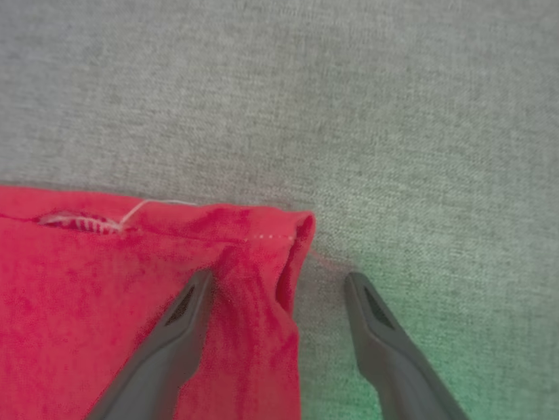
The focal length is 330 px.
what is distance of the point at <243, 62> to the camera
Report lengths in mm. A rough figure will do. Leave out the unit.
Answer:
116
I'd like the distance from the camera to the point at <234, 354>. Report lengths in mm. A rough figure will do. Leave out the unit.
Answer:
90
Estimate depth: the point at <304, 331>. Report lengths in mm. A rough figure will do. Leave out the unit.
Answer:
96
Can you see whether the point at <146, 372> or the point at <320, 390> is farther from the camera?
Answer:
point at <320, 390>
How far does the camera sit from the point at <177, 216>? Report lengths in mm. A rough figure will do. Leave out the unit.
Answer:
97
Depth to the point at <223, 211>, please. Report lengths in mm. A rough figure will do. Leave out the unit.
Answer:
98
